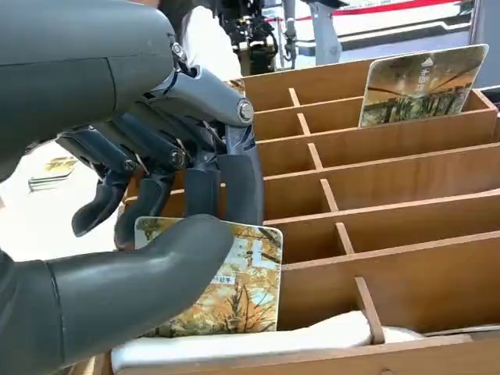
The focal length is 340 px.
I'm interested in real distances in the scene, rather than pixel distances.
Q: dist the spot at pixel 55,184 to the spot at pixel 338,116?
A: about 40.6 cm
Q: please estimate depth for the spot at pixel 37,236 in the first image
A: about 33.5 cm
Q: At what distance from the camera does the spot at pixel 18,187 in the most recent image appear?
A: about 42.2 cm
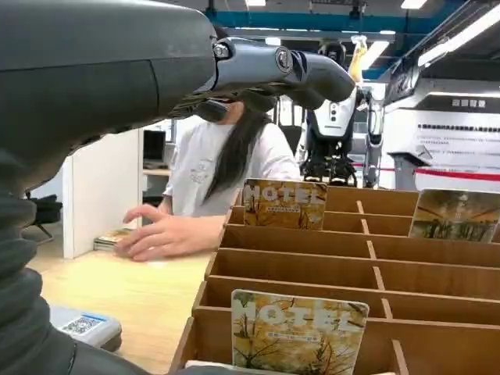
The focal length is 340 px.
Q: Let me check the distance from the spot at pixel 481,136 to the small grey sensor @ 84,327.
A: about 584.5 cm
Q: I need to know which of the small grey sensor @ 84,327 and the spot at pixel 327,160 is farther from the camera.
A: the spot at pixel 327,160
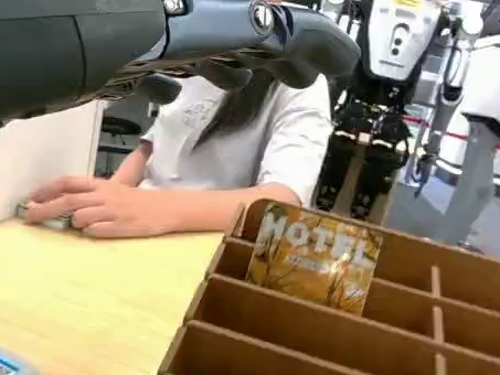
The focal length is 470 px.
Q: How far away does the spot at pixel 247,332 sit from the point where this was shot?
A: about 20.4 cm
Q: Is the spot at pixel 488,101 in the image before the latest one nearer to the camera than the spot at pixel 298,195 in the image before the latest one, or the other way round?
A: the spot at pixel 298,195 in the image before the latest one
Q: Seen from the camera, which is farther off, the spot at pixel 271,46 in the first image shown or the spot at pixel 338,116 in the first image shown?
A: the spot at pixel 271,46 in the first image shown
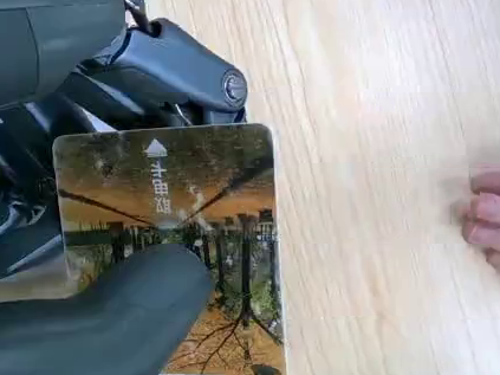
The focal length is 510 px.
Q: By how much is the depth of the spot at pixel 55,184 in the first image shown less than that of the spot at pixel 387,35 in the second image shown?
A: 297.5 cm
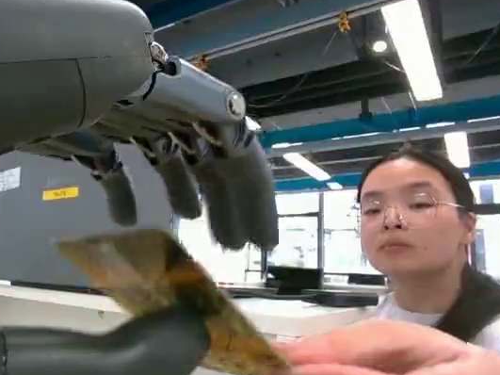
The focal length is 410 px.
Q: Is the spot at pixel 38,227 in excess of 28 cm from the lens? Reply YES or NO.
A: YES
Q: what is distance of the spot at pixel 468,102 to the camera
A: about 329.8 cm
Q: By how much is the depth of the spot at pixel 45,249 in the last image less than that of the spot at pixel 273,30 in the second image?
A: 304.1 cm
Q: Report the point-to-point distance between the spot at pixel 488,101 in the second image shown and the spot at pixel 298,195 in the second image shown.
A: about 585.7 cm
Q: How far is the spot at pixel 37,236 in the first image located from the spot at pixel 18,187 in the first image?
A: about 13.1 cm
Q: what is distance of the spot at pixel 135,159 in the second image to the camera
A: about 62.5 cm
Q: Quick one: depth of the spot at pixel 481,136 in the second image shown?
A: about 479.3 cm
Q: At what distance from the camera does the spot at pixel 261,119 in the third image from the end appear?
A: about 80.4 cm
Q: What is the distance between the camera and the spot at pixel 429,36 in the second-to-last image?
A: about 35.8 cm
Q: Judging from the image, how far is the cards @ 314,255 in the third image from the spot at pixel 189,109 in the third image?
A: about 68.2 cm
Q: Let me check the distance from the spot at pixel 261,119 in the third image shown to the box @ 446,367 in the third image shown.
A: about 64.5 cm
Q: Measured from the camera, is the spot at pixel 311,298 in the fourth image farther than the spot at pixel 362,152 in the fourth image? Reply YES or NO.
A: NO
